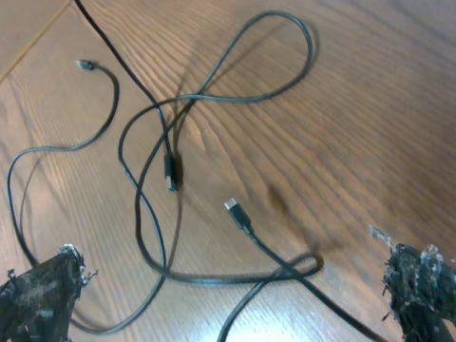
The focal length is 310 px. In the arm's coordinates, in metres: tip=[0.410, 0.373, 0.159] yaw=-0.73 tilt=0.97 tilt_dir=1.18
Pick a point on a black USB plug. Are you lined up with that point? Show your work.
Black USB plug: at (235, 209)
Spot straight below the gripper: (320, 306)
Error right in the image ≈ -0.057 m
Error up in the image ≈ 0.075 m
Image right, in the arm's axes = (cos(yaw), sin(yaw)) = (cos(-0.73), sin(-0.73)) = (0.745, -0.667)
Image up, in the arm's axes = (-sin(yaw), cos(yaw)) = (0.667, 0.745)
Move = error right * image right + error up * image up = -0.057 * (0.745, -0.667) + 0.075 * (0.667, 0.745) = (0.008, 0.094) m
New position = tip + move = (0.410, 0.373) + (0.008, 0.094) = (0.418, 0.467) m
Distance to move = sqrt(0.008^2 + 0.094^2) = 0.094 m
Lined up (within 0.02 m)? 0.094 >= 0.02, so no
